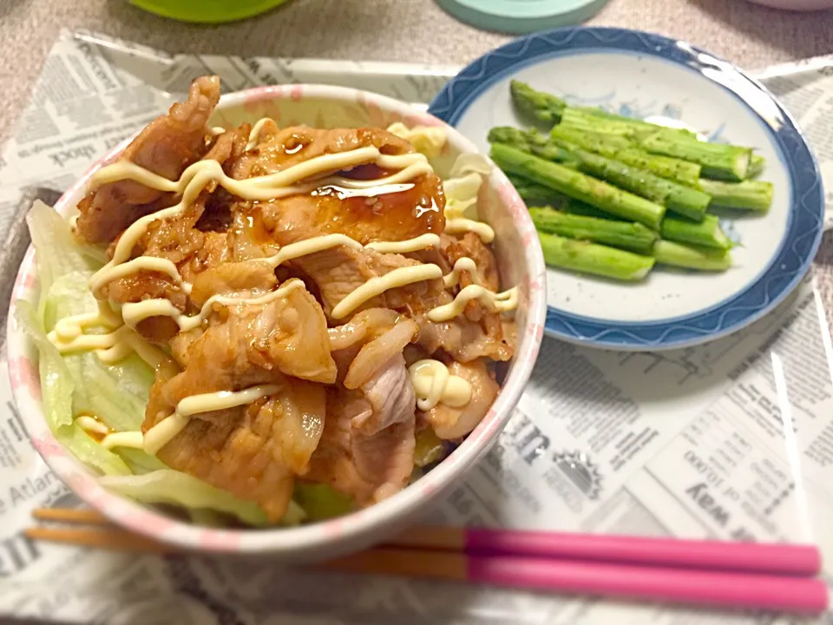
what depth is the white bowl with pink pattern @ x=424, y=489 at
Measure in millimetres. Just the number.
235
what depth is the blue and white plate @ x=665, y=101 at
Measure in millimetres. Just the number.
417
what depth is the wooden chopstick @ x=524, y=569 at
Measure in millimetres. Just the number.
283
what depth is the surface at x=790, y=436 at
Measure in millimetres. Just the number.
312
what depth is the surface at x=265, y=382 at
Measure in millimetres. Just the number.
243
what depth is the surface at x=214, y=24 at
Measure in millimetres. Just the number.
449
